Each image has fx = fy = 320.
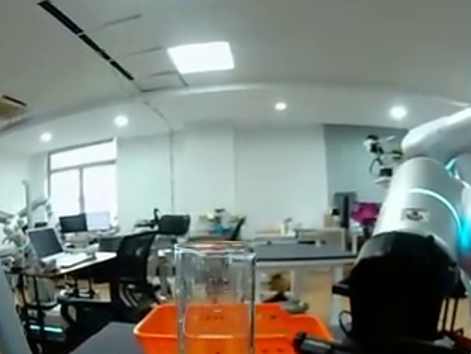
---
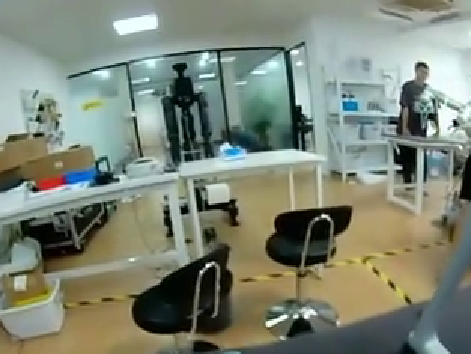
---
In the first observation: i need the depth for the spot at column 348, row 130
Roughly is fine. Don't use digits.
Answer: five hundred forty-three centimetres
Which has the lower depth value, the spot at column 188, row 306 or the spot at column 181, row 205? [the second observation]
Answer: the spot at column 188, row 306
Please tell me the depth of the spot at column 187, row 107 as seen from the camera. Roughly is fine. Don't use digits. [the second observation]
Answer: two hundred ninety-four centimetres
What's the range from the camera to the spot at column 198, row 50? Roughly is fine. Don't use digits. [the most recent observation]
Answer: five hundred fifty centimetres
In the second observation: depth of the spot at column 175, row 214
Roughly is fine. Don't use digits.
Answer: one hundred sixty-four centimetres
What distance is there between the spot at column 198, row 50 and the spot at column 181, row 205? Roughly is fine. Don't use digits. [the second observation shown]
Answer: three hundred fifty-three centimetres
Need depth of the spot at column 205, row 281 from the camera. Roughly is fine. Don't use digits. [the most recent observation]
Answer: ninety-six centimetres
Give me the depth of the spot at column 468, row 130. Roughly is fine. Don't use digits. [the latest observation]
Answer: two hundred thirty centimetres
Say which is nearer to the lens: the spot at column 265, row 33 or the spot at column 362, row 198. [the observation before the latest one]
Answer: the spot at column 265, row 33
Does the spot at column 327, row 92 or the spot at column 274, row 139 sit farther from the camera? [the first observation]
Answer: the spot at column 274, row 139
